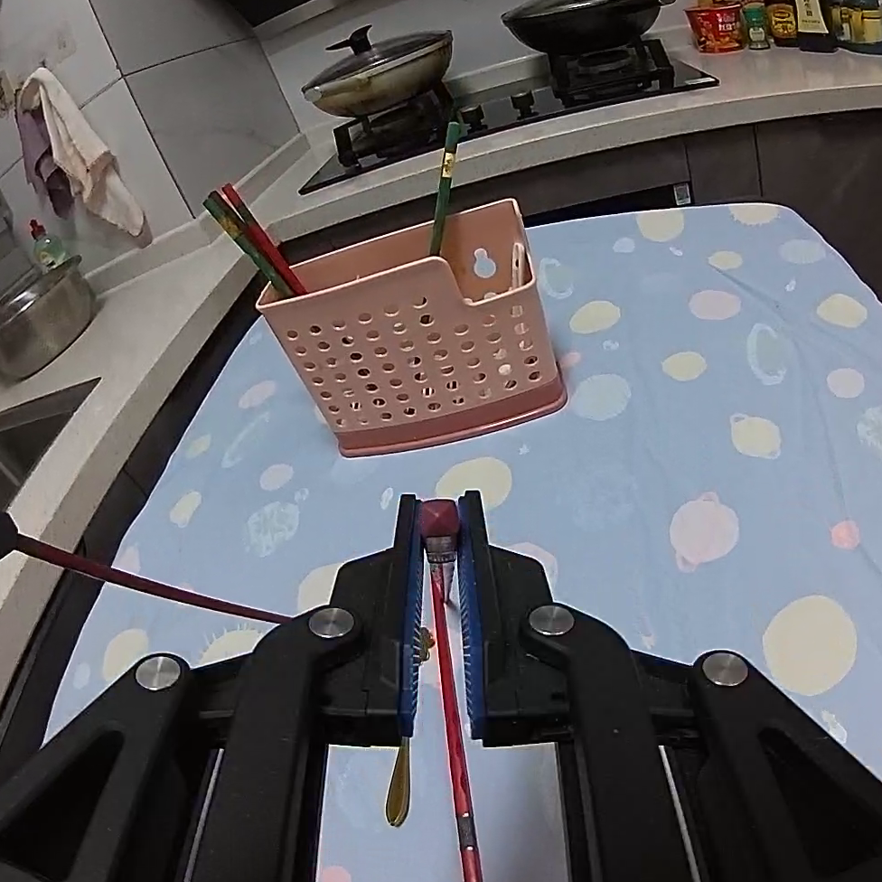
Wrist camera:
(1) need distance the gold spoon handle at (398, 789) to the table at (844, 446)
In m, please.
Solution: 0.32
(2) Looking at the pink perforated utensil holder, how wide is it? In m, please.
Solution: 0.18
(3) From where this photo was taken, how far away is the gold spoon handle? In m, please.
Solution: 0.22
